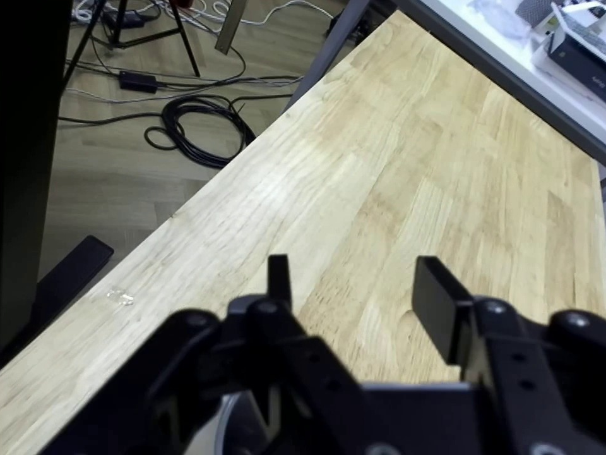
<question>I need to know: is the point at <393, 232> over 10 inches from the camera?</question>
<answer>yes</answer>
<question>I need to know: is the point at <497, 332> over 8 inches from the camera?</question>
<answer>no</answer>
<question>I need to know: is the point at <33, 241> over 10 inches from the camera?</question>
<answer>yes</answer>
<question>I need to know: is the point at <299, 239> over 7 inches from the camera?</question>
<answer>yes</answer>
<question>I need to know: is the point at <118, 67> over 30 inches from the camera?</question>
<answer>yes</answer>
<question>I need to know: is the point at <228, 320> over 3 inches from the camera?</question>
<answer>yes</answer>
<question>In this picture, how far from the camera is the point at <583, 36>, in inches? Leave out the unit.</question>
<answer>39.3</answer>
